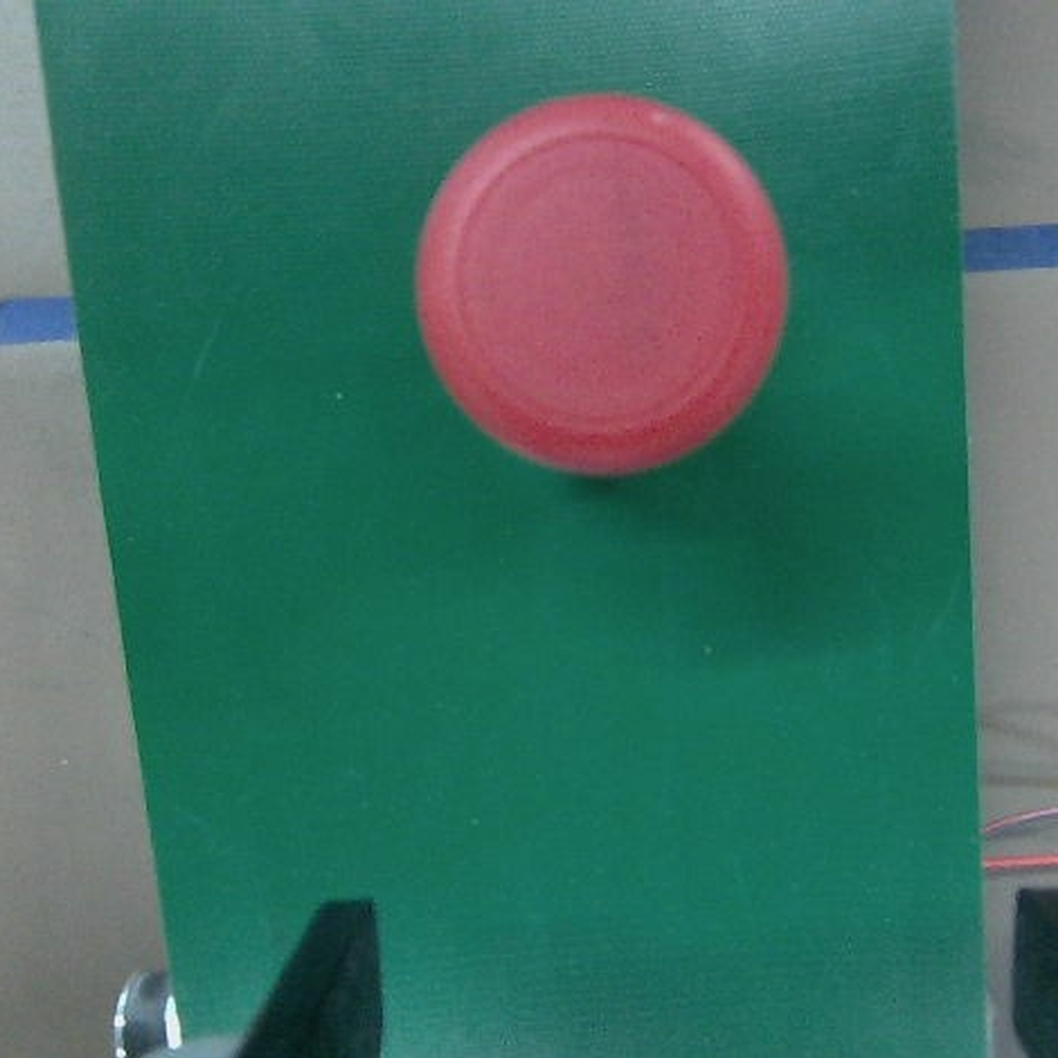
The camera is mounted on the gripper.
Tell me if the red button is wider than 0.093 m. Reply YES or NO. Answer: NO.
